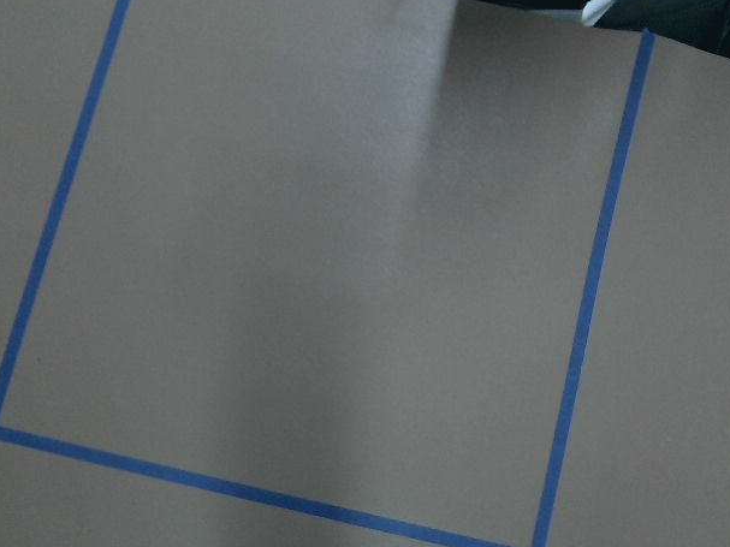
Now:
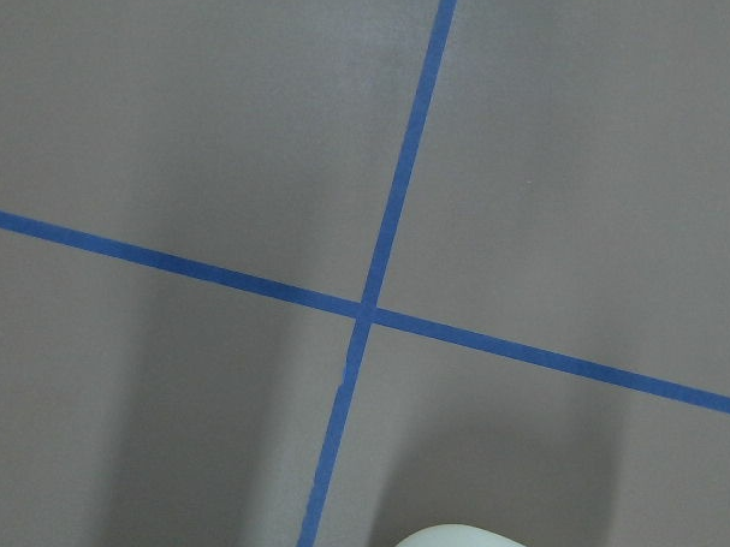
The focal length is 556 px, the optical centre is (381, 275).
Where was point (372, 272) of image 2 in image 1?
[540, 523]
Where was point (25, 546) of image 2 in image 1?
out of view
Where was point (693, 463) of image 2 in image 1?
out of view
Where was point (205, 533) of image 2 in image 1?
out of view
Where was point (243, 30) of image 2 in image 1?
[423, 318]
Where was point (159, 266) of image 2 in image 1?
[359, 524]
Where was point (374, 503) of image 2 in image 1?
out of view
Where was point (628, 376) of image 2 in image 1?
out of view
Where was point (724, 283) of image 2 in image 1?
out of view
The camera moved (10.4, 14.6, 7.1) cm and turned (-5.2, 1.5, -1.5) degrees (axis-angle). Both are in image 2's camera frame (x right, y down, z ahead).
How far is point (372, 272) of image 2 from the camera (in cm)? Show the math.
Match in image 1: (540, 523)
Lens distortion: small
With the camera's turn undone = (540, 523) rotated by (5.2, -1.5, 1.5) degrees = (513, 467)
Parallax in y = 467 - 272 = 195 px
Pixels from centre = 467 - 275 = 192 px
Depth = (focal length * move down - pixels from centre * move ahead) / parallax = (556 * 14.6 - 192 * 7.1) / 195 = (8117.6 - 1363.2) / 195 = 6754.4 / 195 = 34.6 cm
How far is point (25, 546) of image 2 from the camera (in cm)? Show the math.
Match in image 1: out of view, so can't triangulate
Depth: about 33.3 cm
